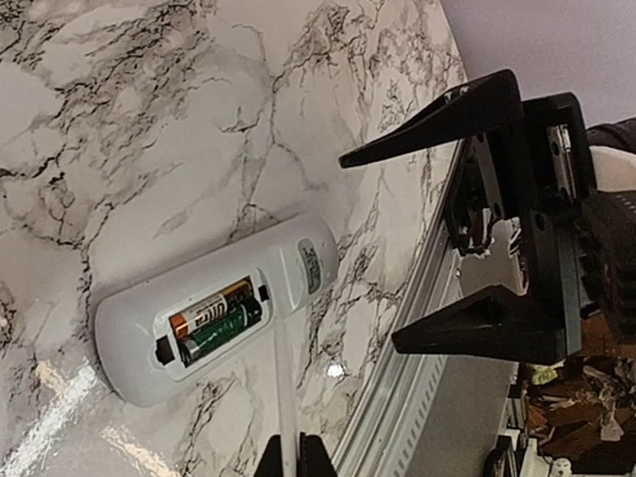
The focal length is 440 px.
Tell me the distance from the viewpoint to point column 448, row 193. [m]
0.461 m

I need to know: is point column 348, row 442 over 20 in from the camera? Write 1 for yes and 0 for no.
0

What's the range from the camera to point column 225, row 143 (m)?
0.202 m

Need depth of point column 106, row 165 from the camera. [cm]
15.0 cm

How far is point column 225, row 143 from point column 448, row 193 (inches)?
12.6 in

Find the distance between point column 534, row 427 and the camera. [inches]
121.7 in

